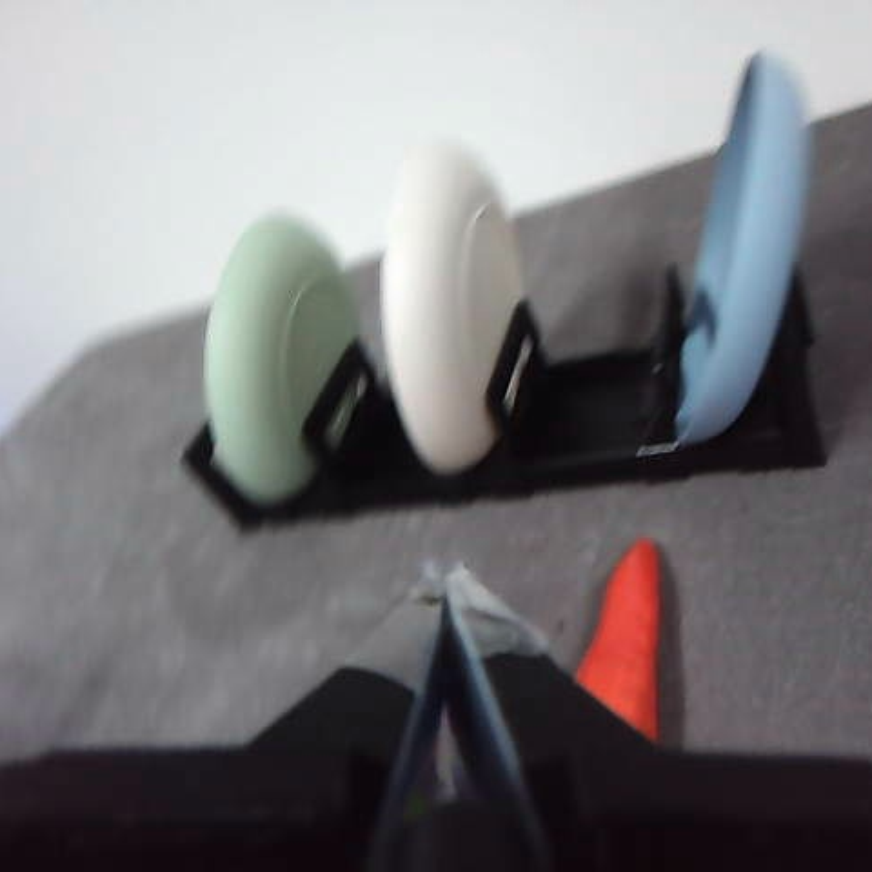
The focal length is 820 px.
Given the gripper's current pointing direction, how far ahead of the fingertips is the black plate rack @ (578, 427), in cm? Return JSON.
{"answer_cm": 37.5}
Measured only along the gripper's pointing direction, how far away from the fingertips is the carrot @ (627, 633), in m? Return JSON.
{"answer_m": 0.195}
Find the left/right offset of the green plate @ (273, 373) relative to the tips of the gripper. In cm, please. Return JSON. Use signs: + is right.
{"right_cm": -10.3}
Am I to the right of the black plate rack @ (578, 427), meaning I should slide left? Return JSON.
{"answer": false}
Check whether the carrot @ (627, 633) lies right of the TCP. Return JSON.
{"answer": true}
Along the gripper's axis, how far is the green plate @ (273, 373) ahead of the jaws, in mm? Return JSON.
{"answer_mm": 353}
